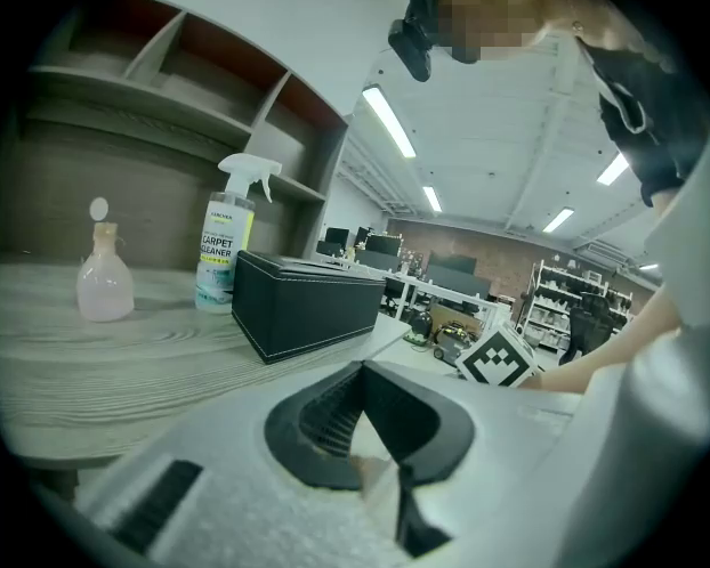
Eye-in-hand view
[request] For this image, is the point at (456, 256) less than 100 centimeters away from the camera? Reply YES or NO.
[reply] NO
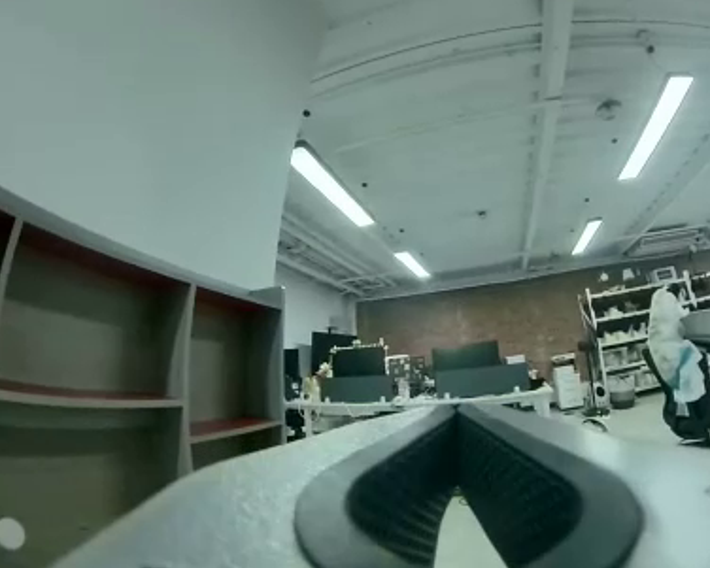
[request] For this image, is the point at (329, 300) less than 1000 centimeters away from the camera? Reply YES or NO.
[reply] YES
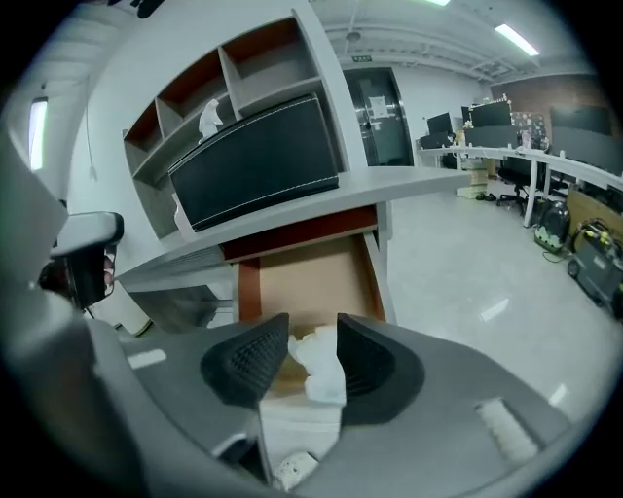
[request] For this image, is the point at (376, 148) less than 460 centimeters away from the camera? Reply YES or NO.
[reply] YES
